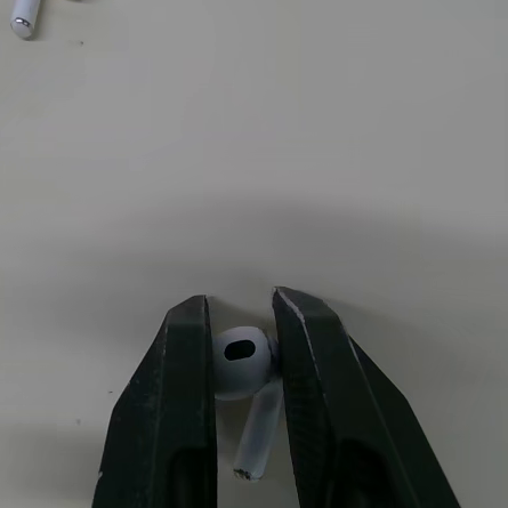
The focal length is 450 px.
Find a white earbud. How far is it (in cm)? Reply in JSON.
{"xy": [244, 357], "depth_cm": 8.9}
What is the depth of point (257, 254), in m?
0.118
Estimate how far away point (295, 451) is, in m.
0.076
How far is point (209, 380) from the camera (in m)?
0.069
